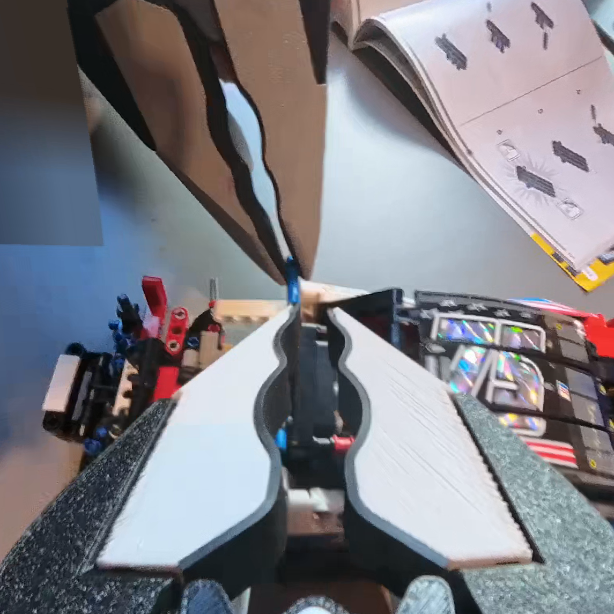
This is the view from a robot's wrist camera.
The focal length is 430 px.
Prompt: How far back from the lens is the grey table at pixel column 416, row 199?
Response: Looks like 30.1 centimetres.

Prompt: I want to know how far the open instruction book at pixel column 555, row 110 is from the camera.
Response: Close to 36.6 centimetres.

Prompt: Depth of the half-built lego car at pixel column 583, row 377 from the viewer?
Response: Roughly 17.1 centimetres.

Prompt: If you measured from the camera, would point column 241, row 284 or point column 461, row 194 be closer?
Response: The nearer one is point column 241, row 284.

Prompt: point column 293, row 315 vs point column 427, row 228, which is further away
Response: Point column 427, row 228 is more distant.

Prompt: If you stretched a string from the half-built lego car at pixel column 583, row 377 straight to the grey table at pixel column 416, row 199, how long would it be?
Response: They're about 16.8 centimetres apart.

